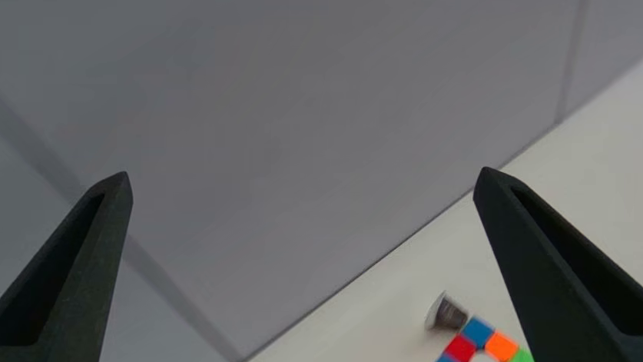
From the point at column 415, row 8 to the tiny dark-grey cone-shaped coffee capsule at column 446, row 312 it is 25.2 centimeters.
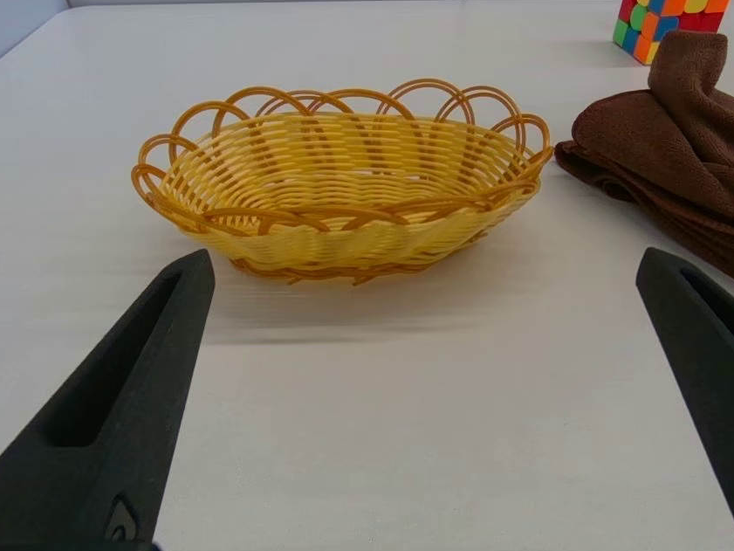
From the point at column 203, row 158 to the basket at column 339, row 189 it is 6.9 centimeters.
